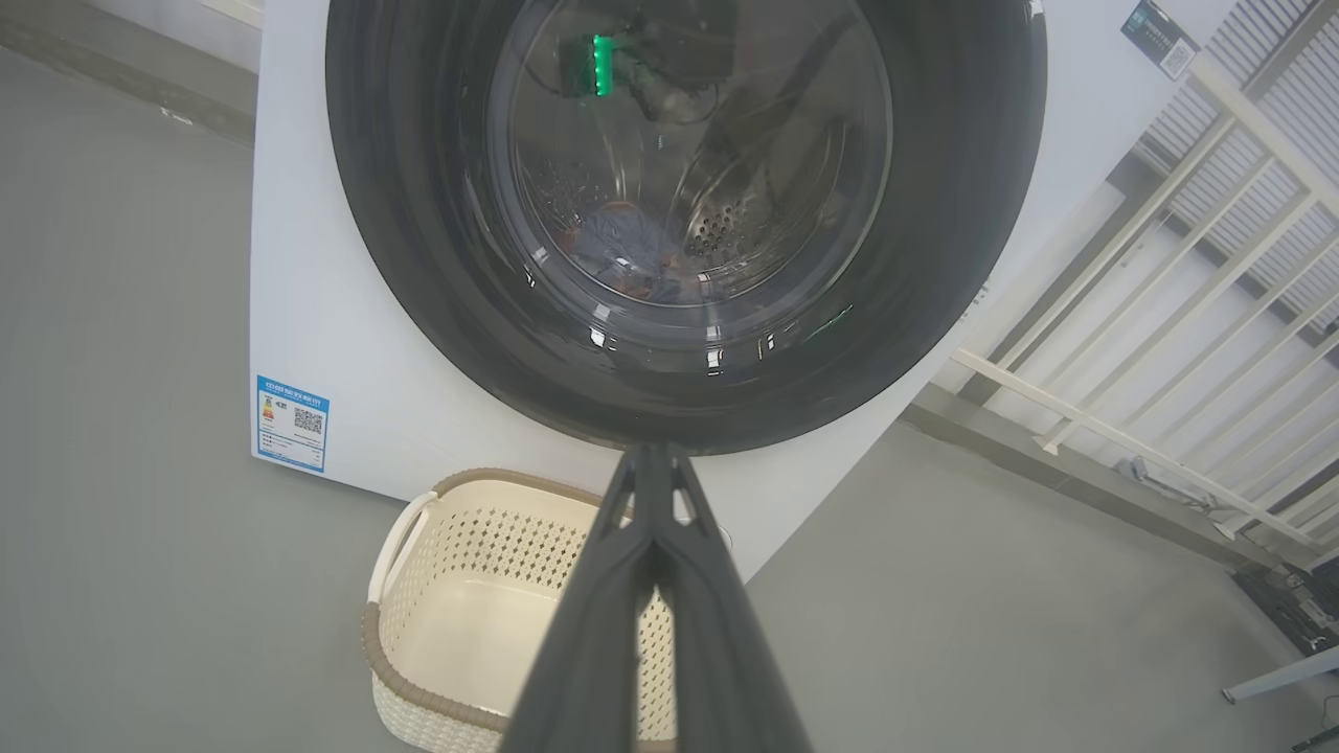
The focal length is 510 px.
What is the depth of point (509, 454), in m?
0.531
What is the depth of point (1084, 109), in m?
0.360
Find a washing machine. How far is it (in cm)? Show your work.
Position in the image: (514, 296)
Edges: (251, 289), (999, 289)
Size in pixels = 999 - 251 = 748 px
Real size ≈ 64.1 cm
Distance = focal length · real size / size in pixels = 510 · 64.1 / 748 = 43.7 cm
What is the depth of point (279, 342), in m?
0.451
